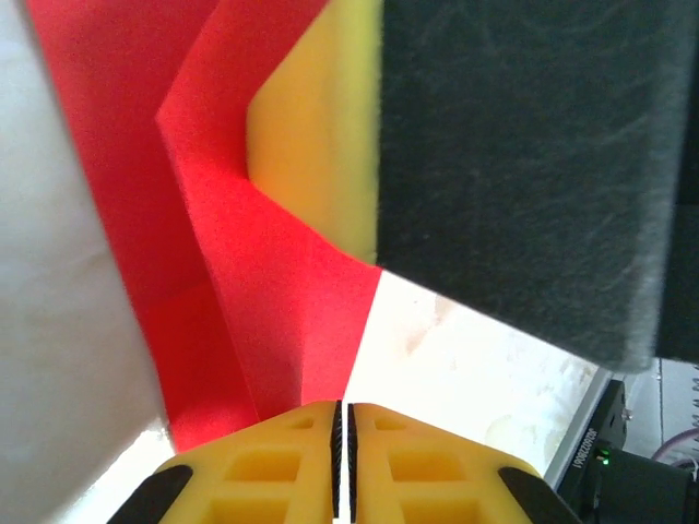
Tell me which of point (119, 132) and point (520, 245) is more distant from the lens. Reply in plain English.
Point (119, 132) is further away.

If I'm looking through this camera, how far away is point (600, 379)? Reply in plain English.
About 14.5 inches.

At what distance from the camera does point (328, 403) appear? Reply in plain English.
It's 3.4 inches away.

